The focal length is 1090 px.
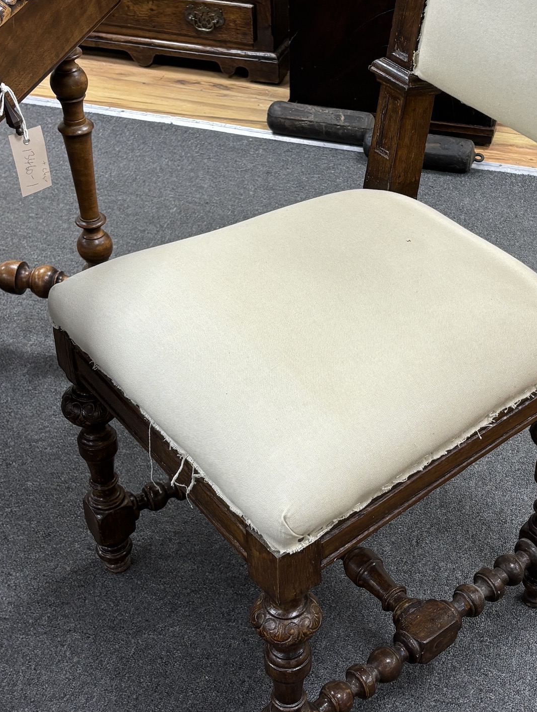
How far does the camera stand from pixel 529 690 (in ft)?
5.24

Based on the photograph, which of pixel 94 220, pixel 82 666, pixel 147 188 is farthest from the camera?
pixel 147 188

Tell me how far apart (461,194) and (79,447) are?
1.37 m

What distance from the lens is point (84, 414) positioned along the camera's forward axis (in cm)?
154

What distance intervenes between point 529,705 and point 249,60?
2034 mm

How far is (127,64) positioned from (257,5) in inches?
19.2

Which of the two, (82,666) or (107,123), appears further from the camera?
(107,123)

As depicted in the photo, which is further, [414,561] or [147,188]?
[147,188]

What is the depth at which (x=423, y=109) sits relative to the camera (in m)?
1.55

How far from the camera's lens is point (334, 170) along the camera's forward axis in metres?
2.71

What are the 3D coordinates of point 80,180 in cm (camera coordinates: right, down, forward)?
(-37, -35, 213)

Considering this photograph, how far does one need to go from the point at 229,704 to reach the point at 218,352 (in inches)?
23.0

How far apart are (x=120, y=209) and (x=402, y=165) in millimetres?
1138

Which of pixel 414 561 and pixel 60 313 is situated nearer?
pixel 60 313

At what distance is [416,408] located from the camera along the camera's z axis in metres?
1.24

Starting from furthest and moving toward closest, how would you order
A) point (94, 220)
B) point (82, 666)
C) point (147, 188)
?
1. point (147, 188)
2. point (94, 220)
3. point (82, 666)

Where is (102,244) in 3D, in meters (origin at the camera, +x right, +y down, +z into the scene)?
(-0.34, -0.23, 2.23)

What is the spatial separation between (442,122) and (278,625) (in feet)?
6.06

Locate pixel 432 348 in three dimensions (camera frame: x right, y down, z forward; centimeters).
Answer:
(19, -1, 129)

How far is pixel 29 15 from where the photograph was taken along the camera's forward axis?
149 centimetres

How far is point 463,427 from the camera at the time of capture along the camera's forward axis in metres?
1.29

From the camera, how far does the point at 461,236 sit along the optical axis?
1474 mm

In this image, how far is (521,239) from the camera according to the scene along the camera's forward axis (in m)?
2.46
